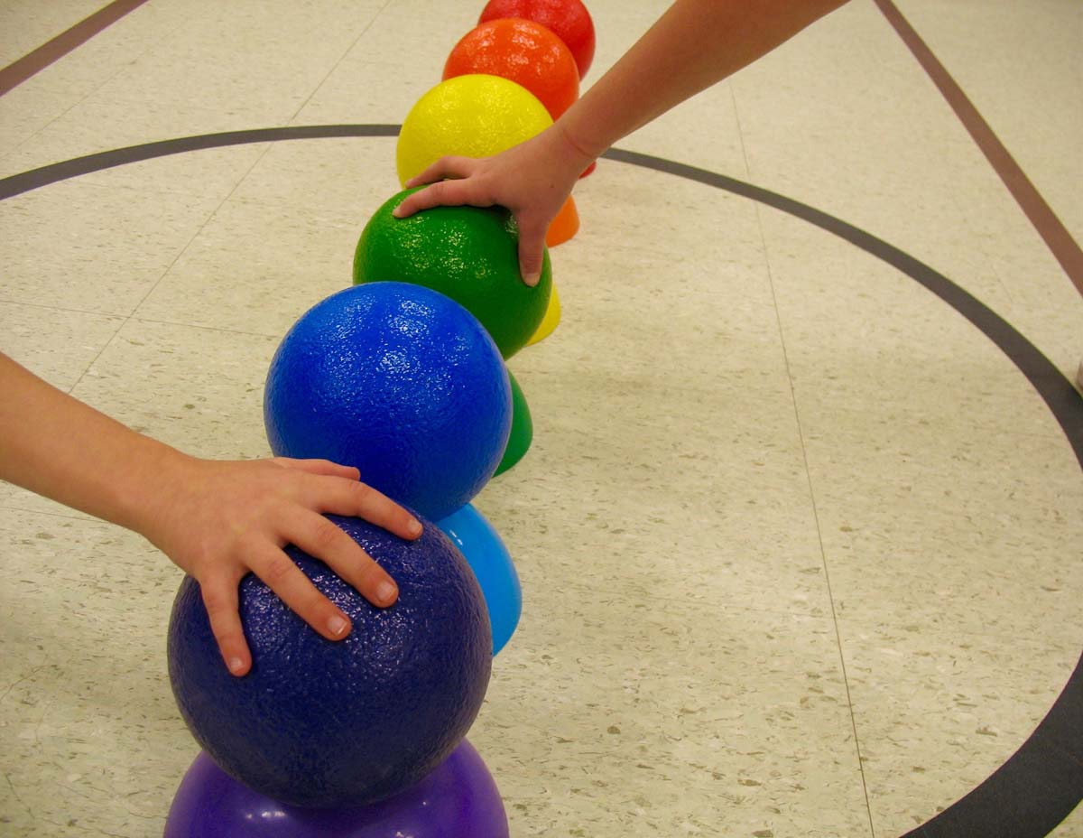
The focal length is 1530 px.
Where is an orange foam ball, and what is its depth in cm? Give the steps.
Pixel: (520, 60)
Edges: (460, 41), (578, 80)
Apparent size = sqrt((578 - 460)^2 + (80 - 41)^2) = 124 px
Real size ≈ 14.6 cm
Distance = focal length * real size / apparent size = 1530 * 14.6 / 124 = 180.1 cm
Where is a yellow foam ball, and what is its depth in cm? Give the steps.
Pixel: (467, 122)
Edges: (399, 144), (537, 100)
Apparent size = sqrt((537 - 399)^2 + (144 - 100)^2) = 145 px
Real size ≈ 14.8 cm
Distance = focal length * real size / apparent size = 1530 * 14.8 / 145 = 156.2 cm
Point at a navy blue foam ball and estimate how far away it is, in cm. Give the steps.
Pixel: (347, 682)
Edges: (190, 728), (486, 623)
Apparent size = sqrt((486 - 190)^2 + (728 - 623)^2) = 314 px
Real size ≈ 19.5 cm
Distance = focal length * real size / apparent size = 1530 * 19.5 / 314 = 95.0 cm
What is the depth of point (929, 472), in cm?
149.4
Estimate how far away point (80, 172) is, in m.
1.886
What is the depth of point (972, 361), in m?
1.675
